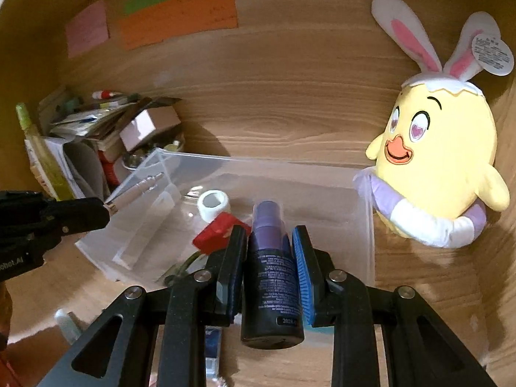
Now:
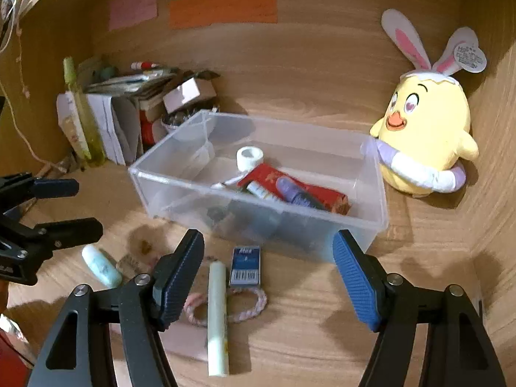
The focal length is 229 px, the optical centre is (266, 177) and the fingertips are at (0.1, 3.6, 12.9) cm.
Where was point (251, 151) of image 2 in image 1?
[216, 196]
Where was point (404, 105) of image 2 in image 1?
[410, 129]
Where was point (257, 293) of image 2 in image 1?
[215, 381]
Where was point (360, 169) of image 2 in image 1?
[349, 217]
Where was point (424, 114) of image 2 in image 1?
[437, 140]
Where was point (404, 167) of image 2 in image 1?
[409, 224]
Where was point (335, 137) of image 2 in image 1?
[318, 177]
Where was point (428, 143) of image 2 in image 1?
[442, 185]
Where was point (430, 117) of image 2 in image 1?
[445, 145]
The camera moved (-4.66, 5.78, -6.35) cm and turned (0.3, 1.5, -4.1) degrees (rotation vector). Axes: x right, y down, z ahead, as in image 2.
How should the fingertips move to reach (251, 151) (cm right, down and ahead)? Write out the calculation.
Same point in image 1: (216, 196)
Lens distortion: small
Without the rotation = (216, 196) rotated by (-0.3, -1.5, 4.1) degrees = (208, 193)
Parallax in x = 208 - 251 = -43 px
Pixels from centre = 208 - 266 = -58 px
Depth = (focal length · move right - pixels from centre · move ahead) / parallax = (229 · (-4.66) - (-58) · (-6.35)) / (-43) = (-1067.14 - 368.3) / (-43) = -1435.44 / (-43) = 33.4 cm
Right of the camera = (x - centre x) · depth / focal length = (251 - 266) · 33.4 / 229 = -2.2 cm
Down from the camera = (y - centre y) · depth / focal length = (151 - 177) · 33.4 / 229 = -3.8 cm
Offset = (right, down, depth) - fingertips = (-2.2, -3.8, 33.4) - (0.1, 3.6, 12.9) = (-2.3, -7.4, 20.5) cm
Between the fingers? no
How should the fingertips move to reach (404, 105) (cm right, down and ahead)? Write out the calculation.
Same point in image 1: (410, 129)
Lens distortion: too large to triangulate
Depth by eye ≈ 24.7 cm
Right of the camera ≈ 18.0 cm
Down from the camera ≈ -9.3 cm
Offset = (right, down, depth) - fingertips = (18.0, -9.3, 24.7) - (0.1, 3.6, 12.9) = (17.9, -12.9, 11.8) cm
Between the fingers? no
